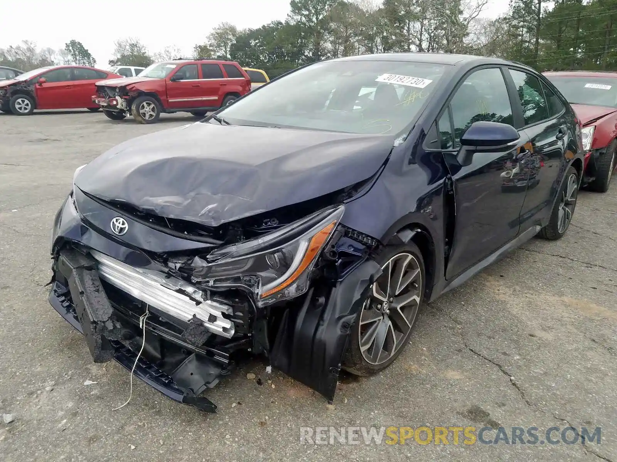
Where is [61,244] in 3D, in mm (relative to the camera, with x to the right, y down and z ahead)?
(-1229, 68, 2338)

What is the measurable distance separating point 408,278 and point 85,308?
1576mm

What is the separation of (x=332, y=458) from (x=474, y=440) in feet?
2.12

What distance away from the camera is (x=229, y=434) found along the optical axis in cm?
204

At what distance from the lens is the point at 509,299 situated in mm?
3402

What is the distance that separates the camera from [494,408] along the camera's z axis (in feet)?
7.47

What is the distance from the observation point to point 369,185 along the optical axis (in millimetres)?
2139

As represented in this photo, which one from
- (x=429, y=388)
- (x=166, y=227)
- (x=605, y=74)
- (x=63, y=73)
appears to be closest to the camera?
(x=166, y=227)

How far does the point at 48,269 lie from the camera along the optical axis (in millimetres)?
3535

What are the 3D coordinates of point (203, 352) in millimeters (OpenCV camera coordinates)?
(-455, 527, 2039)

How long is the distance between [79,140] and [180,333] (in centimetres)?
992

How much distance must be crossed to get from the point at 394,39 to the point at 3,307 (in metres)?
45.8

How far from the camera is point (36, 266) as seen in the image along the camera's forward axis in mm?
3592

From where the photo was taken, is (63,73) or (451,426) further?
(63,73)

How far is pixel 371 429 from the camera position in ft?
6.95

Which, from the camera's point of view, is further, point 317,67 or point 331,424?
point 317,67

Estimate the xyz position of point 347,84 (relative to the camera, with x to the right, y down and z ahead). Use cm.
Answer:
(26, -97, 309)

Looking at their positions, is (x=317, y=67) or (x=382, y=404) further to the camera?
(x=317, y=67)

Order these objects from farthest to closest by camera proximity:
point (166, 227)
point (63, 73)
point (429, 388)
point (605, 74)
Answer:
point (63, 73) > point (605, 74) > point (429, 388) > point (166, 227)

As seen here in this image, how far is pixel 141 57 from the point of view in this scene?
5250cm

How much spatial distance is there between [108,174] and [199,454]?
1.41 m

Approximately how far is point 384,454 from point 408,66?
2.34 meters

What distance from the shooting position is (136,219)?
2.09m
